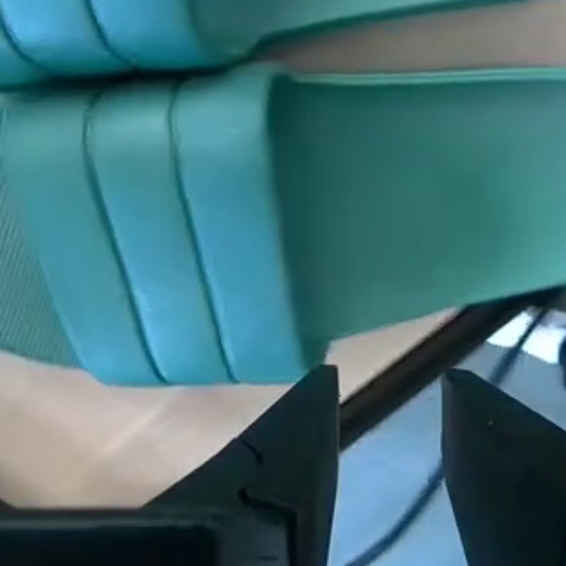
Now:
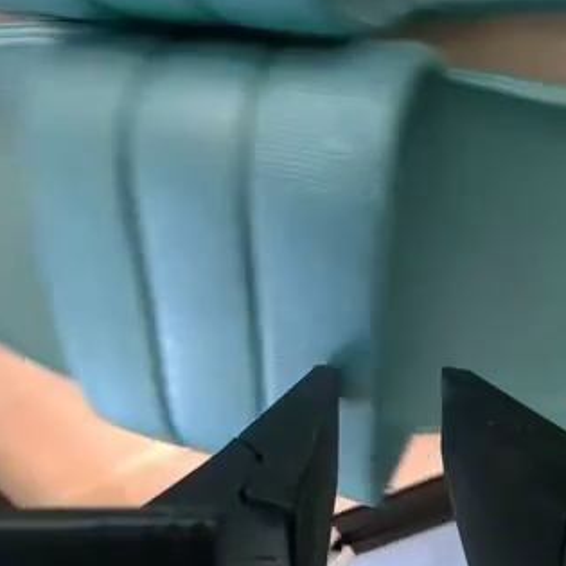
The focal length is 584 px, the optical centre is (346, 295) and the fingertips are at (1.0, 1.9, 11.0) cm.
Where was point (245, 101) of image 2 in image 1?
[169, 120]
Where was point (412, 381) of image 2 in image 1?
[322, 299]
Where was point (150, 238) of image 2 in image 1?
[117, 232]
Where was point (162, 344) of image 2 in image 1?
[140, 308]
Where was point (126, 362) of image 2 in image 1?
[115, 327]
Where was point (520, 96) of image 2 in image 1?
[346, 84]
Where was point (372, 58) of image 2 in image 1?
[242, 76]
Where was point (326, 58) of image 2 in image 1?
[214, 81]
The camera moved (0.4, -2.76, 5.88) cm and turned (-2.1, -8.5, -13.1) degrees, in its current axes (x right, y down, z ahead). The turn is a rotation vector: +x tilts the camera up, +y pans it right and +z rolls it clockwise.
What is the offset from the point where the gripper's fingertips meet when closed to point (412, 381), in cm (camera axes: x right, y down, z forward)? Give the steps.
Same point in image 1: (322, 299)
Lens distortion: small
Corrected for the turn = (322, 299) rotated by (2.1, 8.5, 13.1) degrees = (410, 282)
Shift in y = 282 − 381 = -99 px
Pixels from centre = 282 − 295 = -13 px
Depth = (focal length × move down − pixels from centre × move ahead) ÷ shift = (584 × (-2.76) − (-13) × 5.88) ÷ (-99) = (-1611.84 − (-76.44)) ÷ (-99) = -1535.4 ÷ (-99) = 15.5 cm
Right of the camera = (x − centre x) × depth ÷ focal length = (412 − 346) × 15.5 ÷ 584 = 1.8 cm
Down from the camera = (y − centre y) × depth ÷ focal length = (381 − 295) × 15.5 ÷ 584 = 2.3 cm
From the fingertips = (right, down, depth) − fingertips = (1.8, 2.3, 15.5) − (1.0, 1.9, 11.0) = (0.8, 0.4, 4.5) cm
Between the fingers? no
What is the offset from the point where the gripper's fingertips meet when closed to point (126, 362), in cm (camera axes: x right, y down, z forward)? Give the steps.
Same point in image 1: (115, 327)
Lens distortion: small
Corrected for the turn = (115, 327) rotated by (2.1, 8.5, 13.1) degrees = (211, 264)
Shift in y = 264 − 362 = -98 px
Pixels from centre = 264 − 295 = -31 px
Depth = (focal length × move down − pixels from centre × move ahead) ÷ shift = (584 × (-2.76) − (-31) × 5.88) ÷ (-98) = (-1611.84 − (-182.28)) ÷ (-98) = -1429.56 ÷ (-98) = 14.6 cm
Right of the camera = (x − centre x) × depth ÷ focal length = (126 − 346) × 14.6 ÷ 584 = -5.5 cm
Down from the camera = (y − centre y) × depth ÷ focal length = (362 − 295) × 14.6 ÷ 584 = 1.7 cm
From the fingertips = (right, down, depth) − fingertips = (-5.5, 1.7, 14.6) − (1.0, 1.9, 11.0) = (-6.5, -0.2, 3.6) cm
Between the fingers? no
